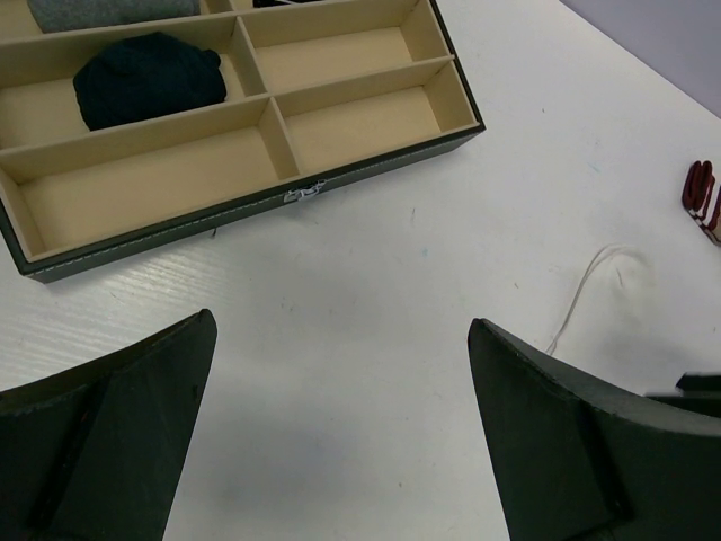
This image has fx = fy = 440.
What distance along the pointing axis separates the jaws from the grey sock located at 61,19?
around 0.199 metres
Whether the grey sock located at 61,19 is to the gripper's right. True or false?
false
